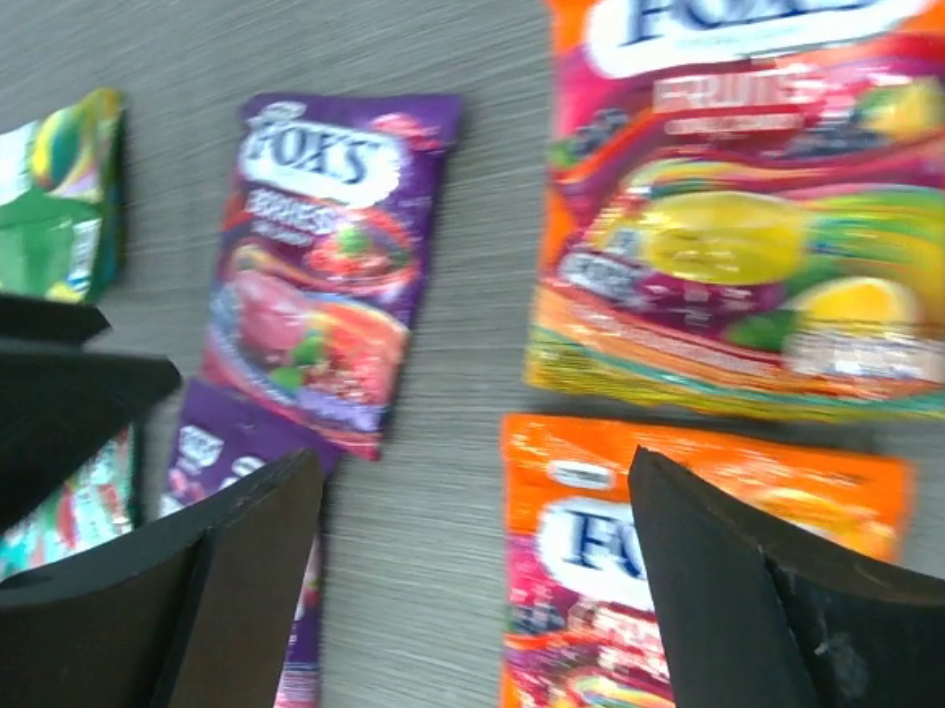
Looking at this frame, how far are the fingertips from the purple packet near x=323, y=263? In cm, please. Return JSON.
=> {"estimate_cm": 17.8}
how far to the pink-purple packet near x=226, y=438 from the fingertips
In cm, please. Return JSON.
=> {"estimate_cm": 23.6}
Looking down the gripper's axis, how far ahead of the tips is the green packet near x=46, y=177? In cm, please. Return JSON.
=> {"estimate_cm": 27.5}
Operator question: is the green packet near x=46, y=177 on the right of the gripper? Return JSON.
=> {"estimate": false}
